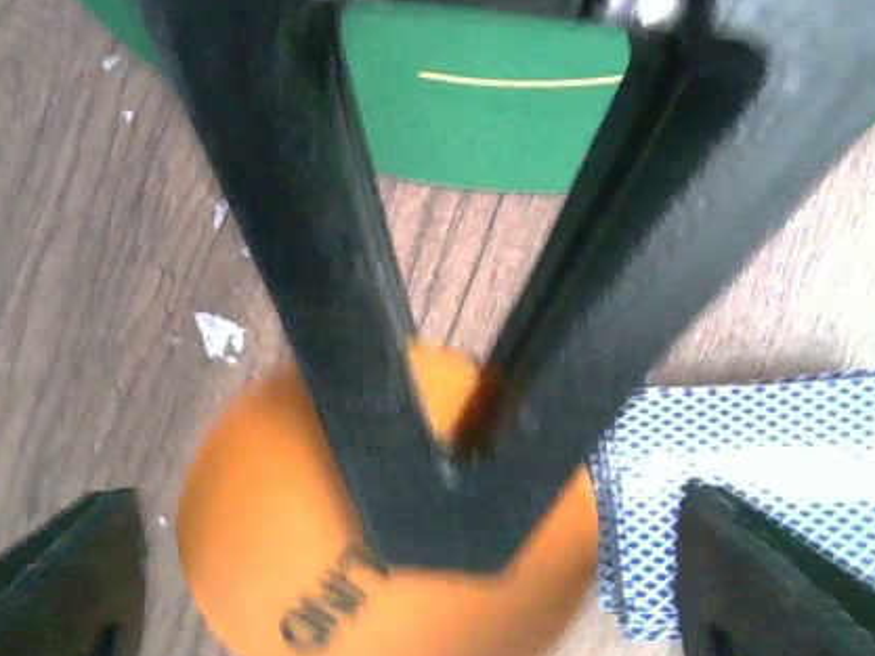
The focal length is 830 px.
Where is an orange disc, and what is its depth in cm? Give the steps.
Pixel: (286, 583)
Opposite edges: (183, 493), (567, 625)
Size in pixels = sqrt((567 - 183)^2 + (625 - 493)^2) = 406 px
Real size: about 4.9 cm
Distance = focal length * real size / size in pixels = 830 * 4.9 / 406 = 10.0 cm
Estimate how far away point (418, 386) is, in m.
0.08
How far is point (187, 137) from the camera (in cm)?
30.0
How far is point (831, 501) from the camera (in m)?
0.22
